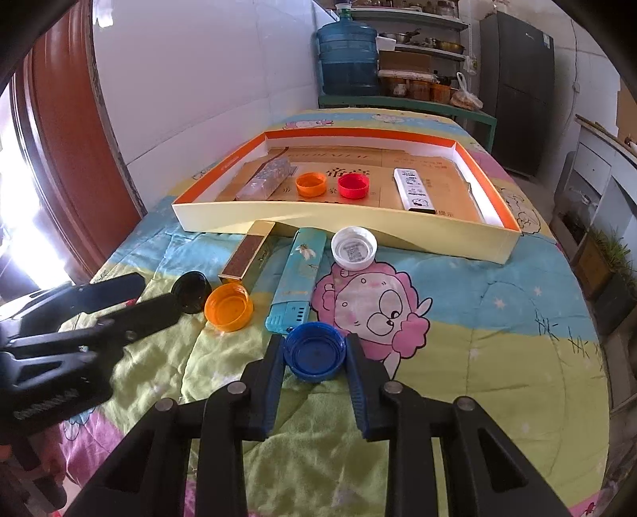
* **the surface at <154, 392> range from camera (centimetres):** 11.3
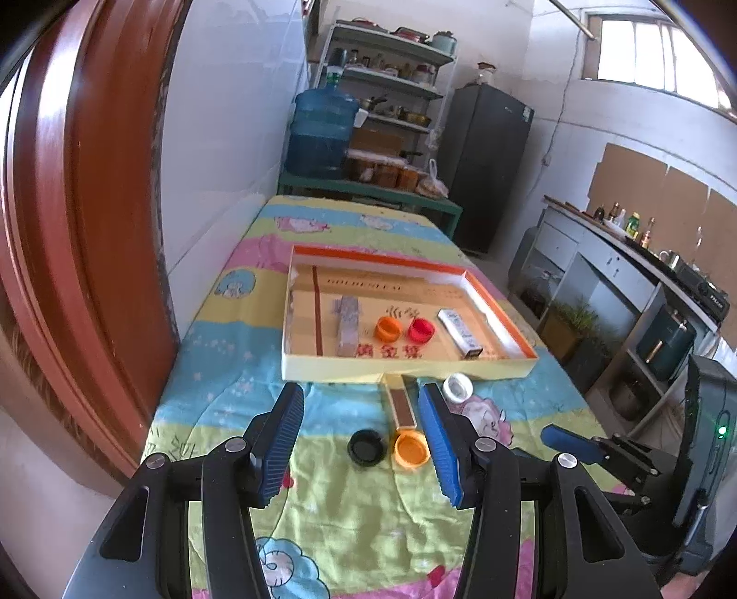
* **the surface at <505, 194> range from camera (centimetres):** 206.4
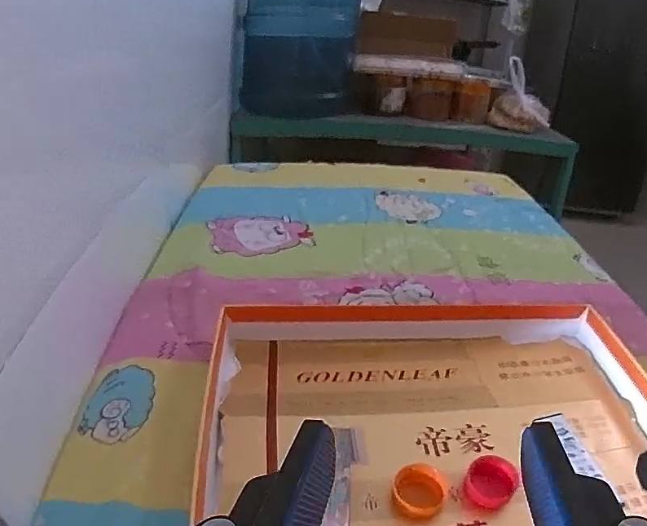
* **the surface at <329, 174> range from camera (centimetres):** 76.8
